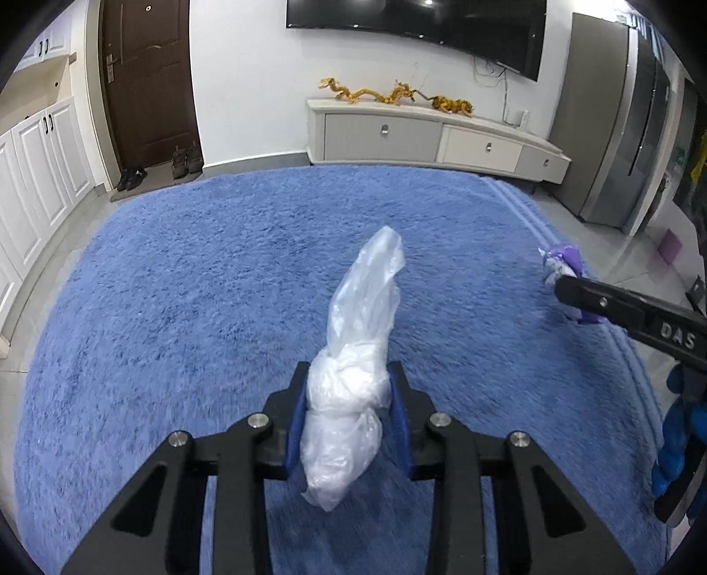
> Along the viewing direction, how far away is the spot at pixel (302,148)? Answer in centimetres.
131.9
> From this vantage point, how far off is the spot at pixel (255,495)? Answer in centimetres.
4.8
> Is the distance from the camera to the spot at pixel (309,419) smaller than the distance from the camera to the spot at pixel (535,399)?
yes
> Compute the norm of the vector from the spot at pixel (535,399) to the spot at pixel (302,148). Answer in centimetres.
152.9
